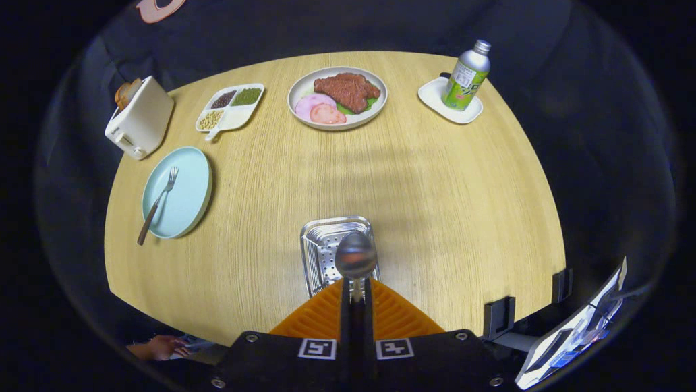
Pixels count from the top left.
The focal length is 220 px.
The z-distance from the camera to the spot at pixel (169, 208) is 337 mm.
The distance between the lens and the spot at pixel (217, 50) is 485 mm.
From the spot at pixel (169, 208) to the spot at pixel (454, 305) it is 545 mm.
